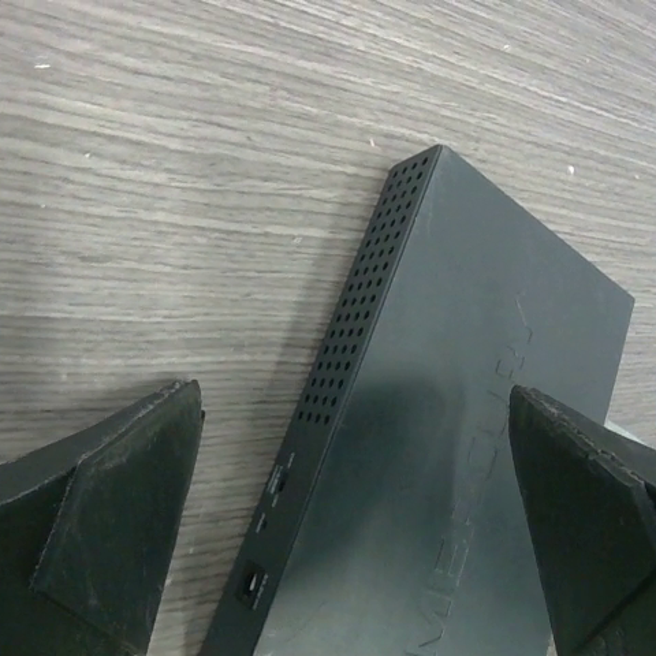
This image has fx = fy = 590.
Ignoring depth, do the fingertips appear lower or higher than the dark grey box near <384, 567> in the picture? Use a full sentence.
In the picture, the fingertips appear higher than the dark grey box near <384, 567>.
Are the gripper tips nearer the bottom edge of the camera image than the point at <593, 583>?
No.
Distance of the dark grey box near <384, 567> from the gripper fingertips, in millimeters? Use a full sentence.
From the end effector fingertips to the dark grey box near <384, 567> it is 45 millimeters.
